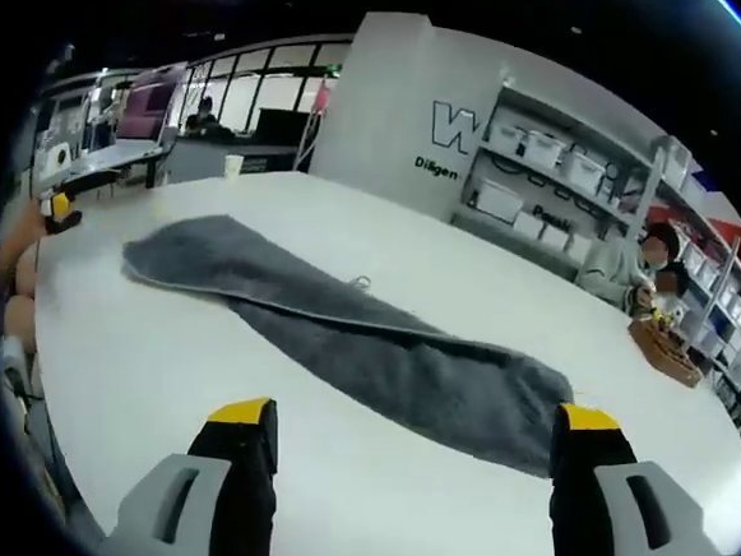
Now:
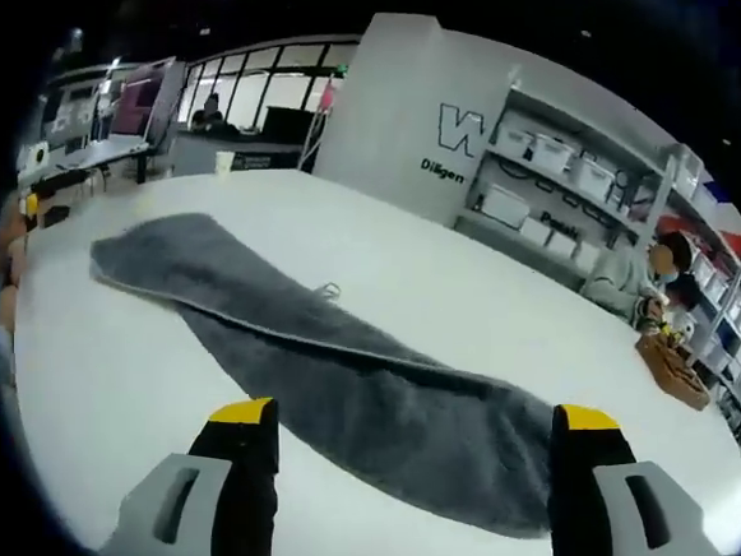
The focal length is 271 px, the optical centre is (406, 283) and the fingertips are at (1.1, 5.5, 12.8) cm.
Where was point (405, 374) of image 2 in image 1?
[440, 347]
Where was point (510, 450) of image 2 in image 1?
[529, 406]
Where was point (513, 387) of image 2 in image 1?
[526, 356]
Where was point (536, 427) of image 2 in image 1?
[547, 388]
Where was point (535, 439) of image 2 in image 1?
[547, 396]
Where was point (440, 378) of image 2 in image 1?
[469, 349]
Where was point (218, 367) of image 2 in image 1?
[279, 352]
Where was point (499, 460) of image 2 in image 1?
[522, 414]
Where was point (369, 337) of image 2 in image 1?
[404, 318]
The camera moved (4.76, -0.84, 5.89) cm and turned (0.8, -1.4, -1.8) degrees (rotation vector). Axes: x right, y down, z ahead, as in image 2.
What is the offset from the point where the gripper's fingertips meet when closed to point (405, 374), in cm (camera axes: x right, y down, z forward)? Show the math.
Match in image 1: (440, 347)
Lens distortion: small
Without the rotation = (440, 347) rotated by (-0.8, 1.4, 1.8) degrees = (445, 352)
Shift in x = 445 - 405 = 40 px
Pixels from centre = 445 - 406 = 39 px
Depth = (focal length · move right - pixels from centre · move ahead) / shift = (271 · 4.76 - 39 · 5.89) / 40 = (1289.96 - 229.71) / 40 = 1060.25 / 40 = 26.5 cm
Right of the camera ≈ 0.0 cm
Down from the camera ≈ 9.4 cm
Offset = (right, down, depth) - fingertips = (0.0, 9.4, 26.5) - (1.1, 5.5, 12.8) = (-1.1, 3.9, 13.7) cm
Between the fingers? no
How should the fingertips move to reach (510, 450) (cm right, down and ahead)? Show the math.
Match in image 1: (529, 406)
Lens distortion: too large to triangulate
Depth ≈ 21.3 cm
Right of the camera ≈ 10.2 cm
Down from the camera ≈ 16.4 cm
Offset = (right, down, depth) - fingertips = (10.2, 16.4, 21.3) - (1.1, 5.5, 12.8) = (9.1, 10.9, 8.5) cm
Between the fingers? no
